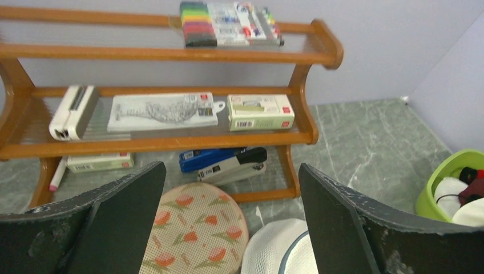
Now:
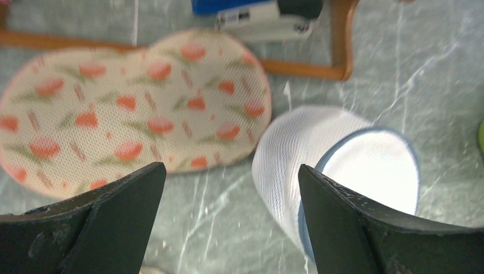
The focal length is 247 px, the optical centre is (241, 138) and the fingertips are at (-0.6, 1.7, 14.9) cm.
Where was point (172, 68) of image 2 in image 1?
[170, 214]
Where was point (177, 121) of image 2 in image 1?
[177, 254]
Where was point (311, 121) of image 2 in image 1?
[275, 232]
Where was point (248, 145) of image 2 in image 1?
[234, 262]
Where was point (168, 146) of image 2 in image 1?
out of view
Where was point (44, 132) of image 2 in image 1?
out of view
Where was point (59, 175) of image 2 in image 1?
out of view
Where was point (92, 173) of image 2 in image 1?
out of view
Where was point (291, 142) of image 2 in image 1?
[264, 252]
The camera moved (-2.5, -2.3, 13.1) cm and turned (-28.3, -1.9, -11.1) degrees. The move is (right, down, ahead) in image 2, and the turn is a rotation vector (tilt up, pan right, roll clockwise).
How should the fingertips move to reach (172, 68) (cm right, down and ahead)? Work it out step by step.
In image 1: (170, 214)
Lens distortion: small
Without the rotation = (170, 214) rotated by (28.3, 1.9, 11.1) degrees = (179, 76)
Shift in y = 76 − 68 = 8 px, too small to triangulate
Estimated depth ≈ 29.8 cm
Right of the camera = (x − centre x) × depth / focal length = (172 − 241) × 29.8 / 247 = -8.3 cm
Down from the camera = (y − centre y) × depth / focal length = (68 − 138) × 29.8 / 247 = -8.4 cm
From the fingertips = (right, down, depth) − fingertips = (-8.3, -8.4, 29.8) − (-0.6, 1.7, 14.9) = (-7.7, -10.1, 14.9) cm
Between the fingers? no
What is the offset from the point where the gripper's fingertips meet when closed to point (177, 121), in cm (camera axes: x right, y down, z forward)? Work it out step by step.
In image 1: (177, 254)
Lens distortion: small
Without the rotation = (177, 254) rotated by (28.3, 1.9, 11.1) degrees = (183, 113)
Shift in y = 113 − 121 = -8 px, too small to triangulate
Estimated depth ≈ 30.3 cm
Right of the camera = (x − centre x) × depth / focal length = (177 − 241) × 30.3 / 247 = -7.9 cm
Down from the camera = (y − centre y) × depth / focal length = (121 − 138) × 30.3 / 247 = -2.1 cm
From the fingertips = (right, down, depth) − fingertips = (-7.9, -2.1, 30.3) − (-0.6, 1.7, 14.9) = (-7.3, -3.8, 15.4) cm
Between the fingers? no
